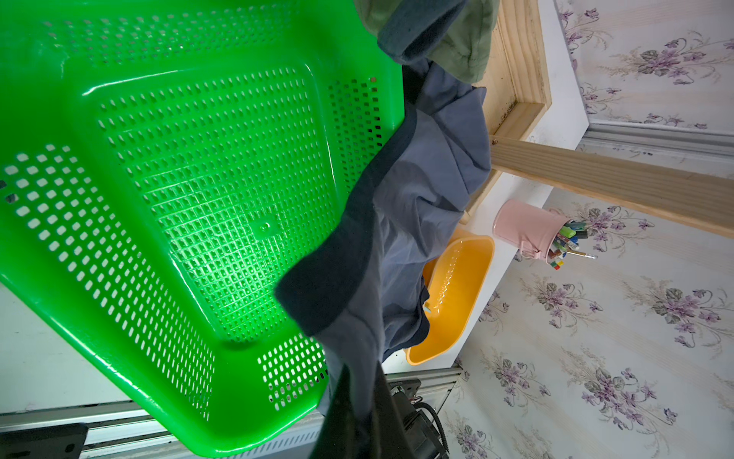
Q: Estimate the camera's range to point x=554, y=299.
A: 0.686 meters.
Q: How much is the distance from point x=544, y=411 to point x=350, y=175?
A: 0.764 meters.
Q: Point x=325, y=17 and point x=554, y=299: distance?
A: 0.800 meters.
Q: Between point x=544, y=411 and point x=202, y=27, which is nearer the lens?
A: Point x=202, y=27.
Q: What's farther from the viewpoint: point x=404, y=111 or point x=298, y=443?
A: Point x=298, y=443.
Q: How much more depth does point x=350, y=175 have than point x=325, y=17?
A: 0.097 meters.
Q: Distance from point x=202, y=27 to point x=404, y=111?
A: 0.157 meters.
